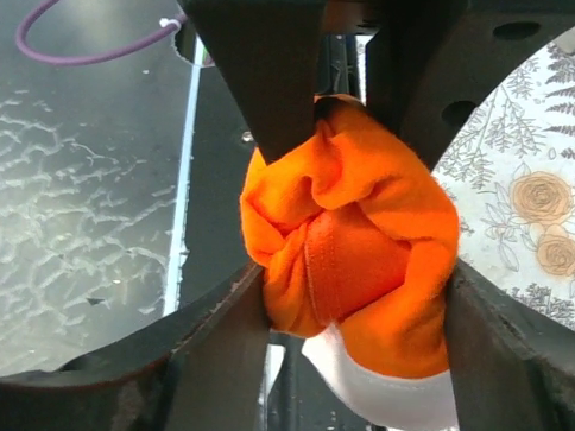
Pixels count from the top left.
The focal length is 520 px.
The z-distance from the camera to the spot at (98, 130) is forty-four centimetres.
The distance from the camera to the spot at (220, 200) is thirty-seven centimetres.
Comparing the spot at (128, 353) with the spot at (305, 385), the nearer to the camera is the spot at (128, 353).
The spot at (128, 353) and the spot at (98, 130) sit about thirty-eight centimetres from each other.
